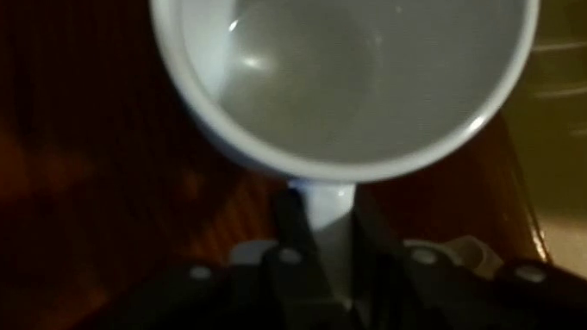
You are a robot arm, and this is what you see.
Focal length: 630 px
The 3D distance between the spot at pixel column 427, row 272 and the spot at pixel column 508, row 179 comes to 13.5 centimeters.
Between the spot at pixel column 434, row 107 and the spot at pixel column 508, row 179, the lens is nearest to the spot at pixel column 434, row 107.
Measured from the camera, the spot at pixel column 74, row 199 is 26.3 centimeters away.
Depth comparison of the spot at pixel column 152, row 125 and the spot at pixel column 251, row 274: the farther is the spot at pixel column 152, row 125.
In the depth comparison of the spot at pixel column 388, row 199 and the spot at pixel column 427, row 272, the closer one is the spot at pixel column 427, row 272.
